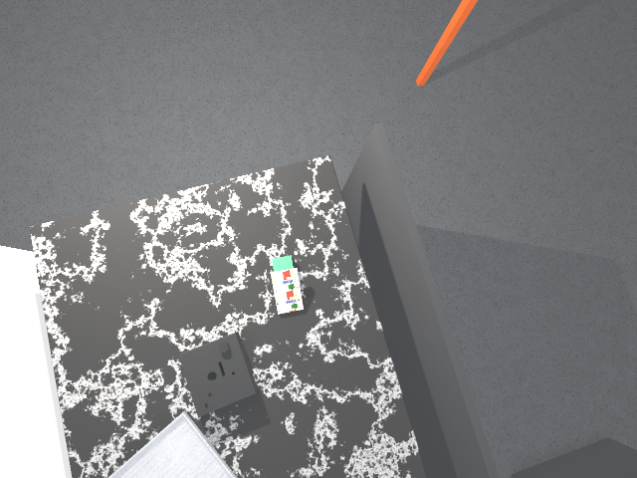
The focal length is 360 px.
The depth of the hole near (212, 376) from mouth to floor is 0.5in.
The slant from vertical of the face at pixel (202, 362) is 90°.
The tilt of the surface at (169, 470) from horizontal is 0°.
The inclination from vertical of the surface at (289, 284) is 66°.
